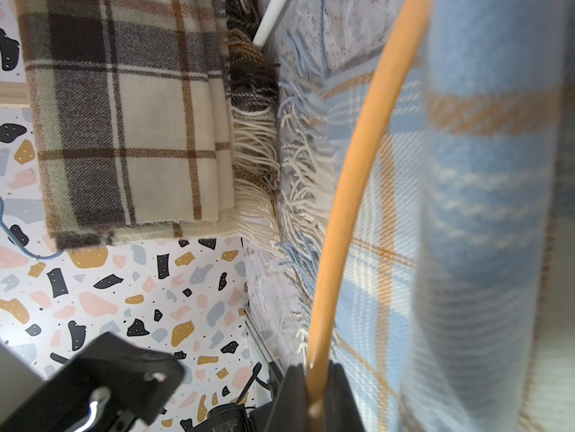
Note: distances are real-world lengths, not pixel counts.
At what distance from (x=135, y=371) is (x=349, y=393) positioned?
16.7 cm

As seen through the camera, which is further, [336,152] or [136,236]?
[136,236]

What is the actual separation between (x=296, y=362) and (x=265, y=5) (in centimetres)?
45.7

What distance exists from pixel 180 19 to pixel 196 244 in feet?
1.503

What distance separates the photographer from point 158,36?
33.0 centimetres

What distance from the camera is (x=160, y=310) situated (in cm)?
69.1

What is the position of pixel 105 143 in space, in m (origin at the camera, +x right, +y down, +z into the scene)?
(-0.186, -0.070, 0.318)

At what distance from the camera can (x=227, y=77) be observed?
366mm

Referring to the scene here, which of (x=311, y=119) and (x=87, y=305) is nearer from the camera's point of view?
(x=311, y=119)

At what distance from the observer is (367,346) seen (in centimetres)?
21.5

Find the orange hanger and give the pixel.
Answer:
(351, 165)

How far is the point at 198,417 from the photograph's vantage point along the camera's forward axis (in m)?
0.759

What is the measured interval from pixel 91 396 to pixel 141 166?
0.682ft

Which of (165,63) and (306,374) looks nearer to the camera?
(306,374)

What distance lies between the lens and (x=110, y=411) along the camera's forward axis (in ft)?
0.656

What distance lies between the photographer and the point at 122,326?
66.8 centimetres

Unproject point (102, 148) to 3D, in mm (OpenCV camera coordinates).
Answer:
(-188, -65, 317)

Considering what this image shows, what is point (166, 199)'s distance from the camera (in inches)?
13.46
